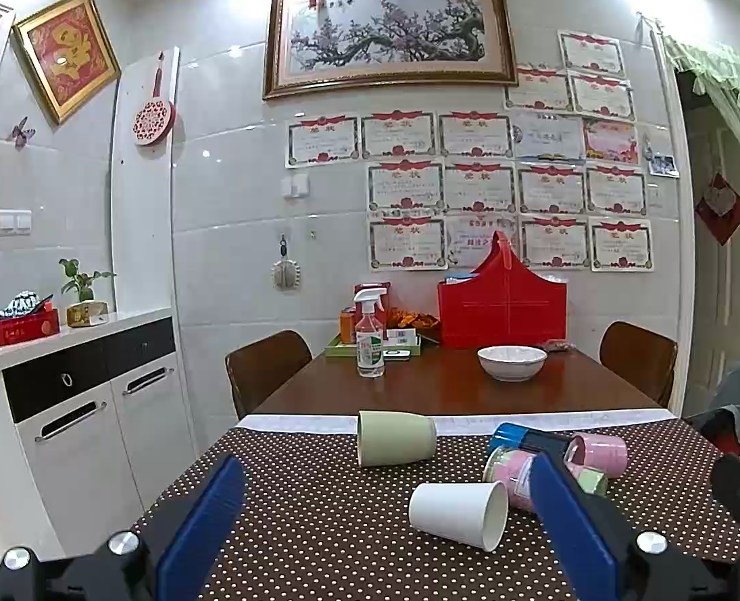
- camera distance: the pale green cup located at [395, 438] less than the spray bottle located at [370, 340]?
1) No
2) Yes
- 2
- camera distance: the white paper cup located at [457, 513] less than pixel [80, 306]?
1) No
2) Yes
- 2
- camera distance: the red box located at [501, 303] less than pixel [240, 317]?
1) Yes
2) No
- 1
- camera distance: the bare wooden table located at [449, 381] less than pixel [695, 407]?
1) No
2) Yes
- 2
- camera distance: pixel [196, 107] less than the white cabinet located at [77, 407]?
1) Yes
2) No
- 2
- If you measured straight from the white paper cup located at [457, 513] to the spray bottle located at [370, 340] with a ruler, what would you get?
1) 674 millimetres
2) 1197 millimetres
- 1
